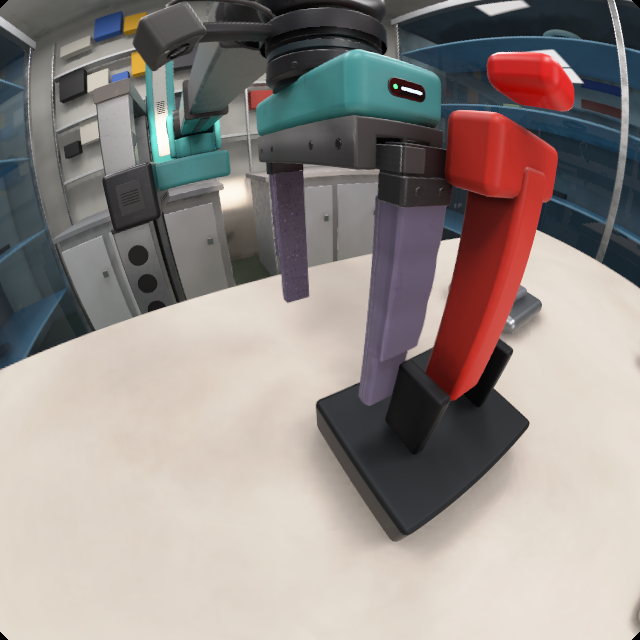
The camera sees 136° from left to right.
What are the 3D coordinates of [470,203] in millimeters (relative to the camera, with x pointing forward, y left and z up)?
(94, -63, 49)

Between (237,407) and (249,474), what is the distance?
2.78 inches

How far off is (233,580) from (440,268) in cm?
53.4

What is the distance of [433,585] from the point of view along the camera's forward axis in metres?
0.104

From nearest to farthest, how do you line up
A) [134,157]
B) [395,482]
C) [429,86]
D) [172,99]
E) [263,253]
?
[429,86], [395,482], [134,157], [172,99], [263,253]

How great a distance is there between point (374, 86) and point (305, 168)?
2.375 m

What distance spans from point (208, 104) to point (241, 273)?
214.0cm

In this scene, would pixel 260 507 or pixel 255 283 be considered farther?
pixel 255 283

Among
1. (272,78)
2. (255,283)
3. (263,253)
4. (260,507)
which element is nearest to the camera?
(272,78)

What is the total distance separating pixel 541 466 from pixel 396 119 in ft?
0.919

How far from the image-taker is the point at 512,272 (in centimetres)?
9.3

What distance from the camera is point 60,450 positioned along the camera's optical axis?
0.168m

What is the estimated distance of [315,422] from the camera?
225mm

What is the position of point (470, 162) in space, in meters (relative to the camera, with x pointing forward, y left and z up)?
(0.068, -0.049, 0.051)

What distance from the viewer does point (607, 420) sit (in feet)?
0.557

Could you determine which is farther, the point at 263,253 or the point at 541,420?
the point at 263,253

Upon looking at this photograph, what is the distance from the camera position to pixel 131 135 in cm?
47.3

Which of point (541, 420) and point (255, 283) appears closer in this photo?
point (541, 420)

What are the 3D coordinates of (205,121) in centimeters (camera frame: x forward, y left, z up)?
(47.5, 27.1, 47.0)

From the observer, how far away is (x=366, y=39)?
76 mm

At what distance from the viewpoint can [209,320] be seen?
35.4 centimetres

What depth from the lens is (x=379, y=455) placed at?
15.8 cm

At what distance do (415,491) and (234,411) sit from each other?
17.2 cm
